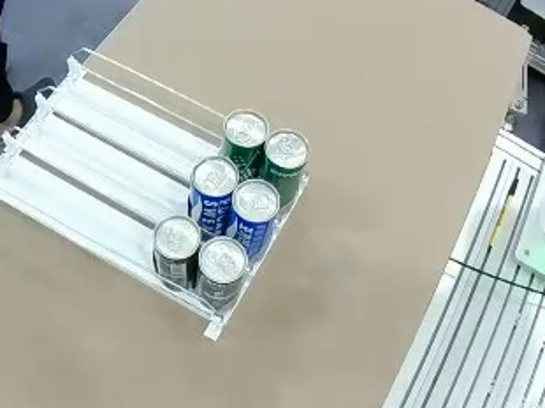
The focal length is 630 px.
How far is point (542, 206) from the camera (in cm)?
100.2
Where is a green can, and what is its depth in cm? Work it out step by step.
Position in the image: (287, 148)
Edges: (262, 165), (305, 171)
Size in pixels = √((305 - 262)² + (171 - 165)²) = 43 px
Real size ≈ 4.9 cm
Distance from the camera = focal length × real size / size in pixels = 630 × 4.9 / 43 = 71.8 cm
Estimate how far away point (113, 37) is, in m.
0.923
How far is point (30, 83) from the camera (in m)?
1.969
